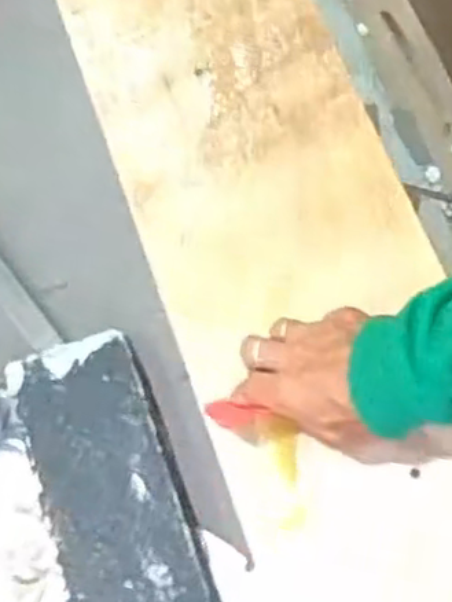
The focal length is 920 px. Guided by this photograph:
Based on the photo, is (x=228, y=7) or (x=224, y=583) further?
(x=228, y=7)

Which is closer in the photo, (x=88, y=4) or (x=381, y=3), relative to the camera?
(x=88, y=4)

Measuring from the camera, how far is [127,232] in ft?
2.458

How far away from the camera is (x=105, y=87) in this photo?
0.753 m

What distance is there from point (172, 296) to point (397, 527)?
0.786ft

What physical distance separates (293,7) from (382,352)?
38.2cm

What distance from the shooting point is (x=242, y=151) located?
72.7 cm

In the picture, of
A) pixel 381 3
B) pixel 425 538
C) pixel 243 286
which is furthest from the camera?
pixel 381 3

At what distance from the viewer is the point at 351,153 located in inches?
28.18

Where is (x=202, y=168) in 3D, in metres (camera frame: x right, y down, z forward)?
(-0.018, -0.105, 0.727)

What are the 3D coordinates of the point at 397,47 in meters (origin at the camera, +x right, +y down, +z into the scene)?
(0.289, -0.427, 1.511)

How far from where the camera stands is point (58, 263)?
0.746 meters

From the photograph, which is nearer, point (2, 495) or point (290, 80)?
point (2, 495)

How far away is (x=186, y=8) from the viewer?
2.556 feet

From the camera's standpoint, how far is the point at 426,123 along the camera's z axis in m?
1.472

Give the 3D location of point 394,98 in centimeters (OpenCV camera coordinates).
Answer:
(27.9, -33.6, 149.0)

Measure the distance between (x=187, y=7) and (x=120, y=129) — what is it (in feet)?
0.429

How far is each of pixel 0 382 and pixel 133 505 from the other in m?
0.145

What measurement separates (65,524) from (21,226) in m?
0.246

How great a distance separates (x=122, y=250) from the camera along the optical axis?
0.740 metres

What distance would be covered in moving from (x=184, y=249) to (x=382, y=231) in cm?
15.4

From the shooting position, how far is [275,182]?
0.719m

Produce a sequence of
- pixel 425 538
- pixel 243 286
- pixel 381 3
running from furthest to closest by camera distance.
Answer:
pixel 381 3 → pixel 243 286 → pixel 425 538
